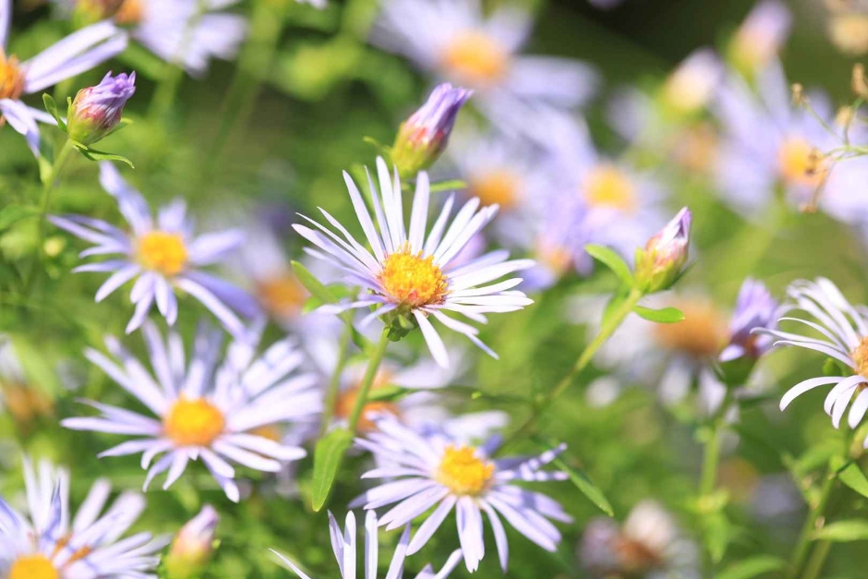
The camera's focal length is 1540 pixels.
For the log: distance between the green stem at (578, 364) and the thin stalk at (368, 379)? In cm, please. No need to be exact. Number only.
3
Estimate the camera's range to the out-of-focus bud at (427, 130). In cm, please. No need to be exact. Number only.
22
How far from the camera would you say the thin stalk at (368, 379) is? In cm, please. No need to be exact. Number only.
21
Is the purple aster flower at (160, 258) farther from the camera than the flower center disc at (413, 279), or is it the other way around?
purple aster flower
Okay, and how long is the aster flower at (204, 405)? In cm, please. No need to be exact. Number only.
4
